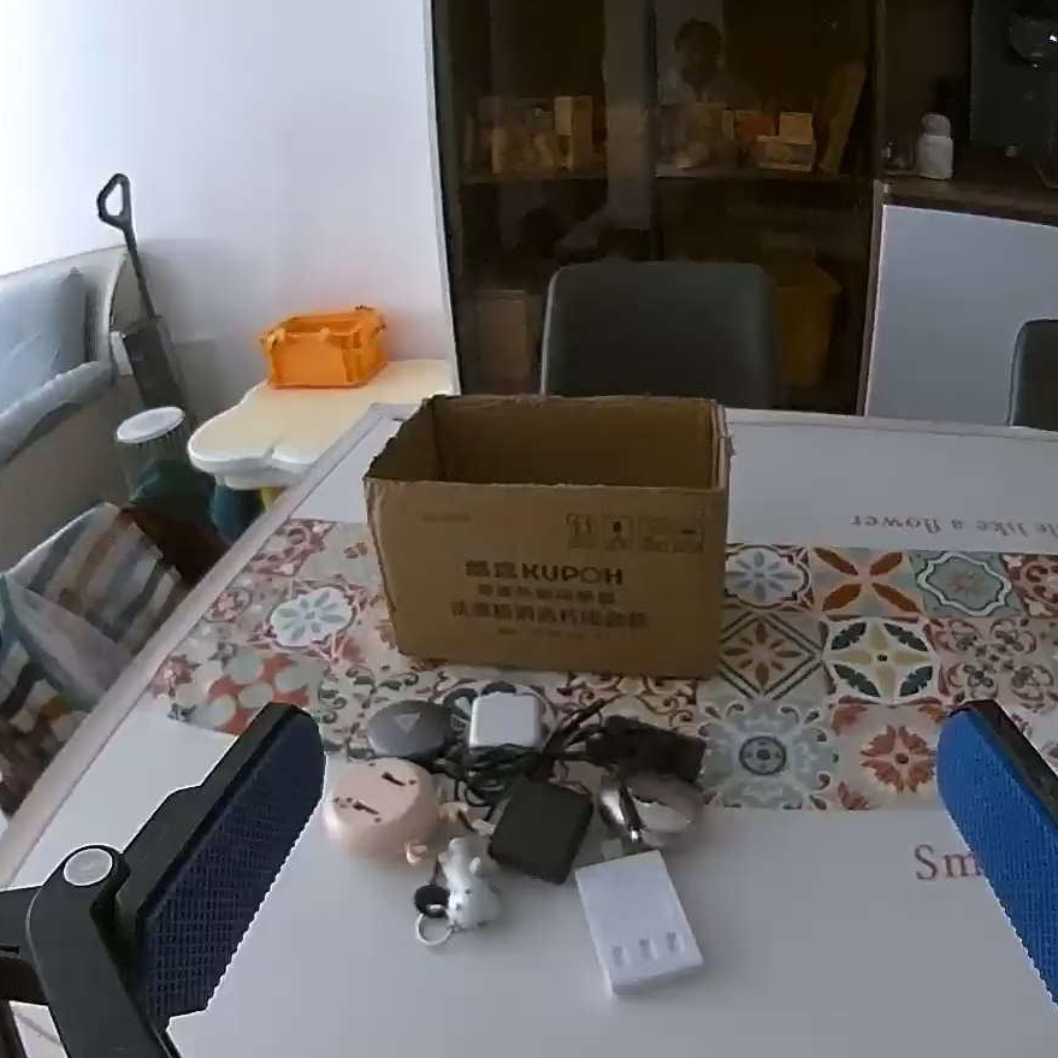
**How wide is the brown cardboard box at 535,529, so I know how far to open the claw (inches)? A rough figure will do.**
I'd put it at 9 inches.

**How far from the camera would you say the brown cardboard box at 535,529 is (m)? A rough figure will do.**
0.45 meters.

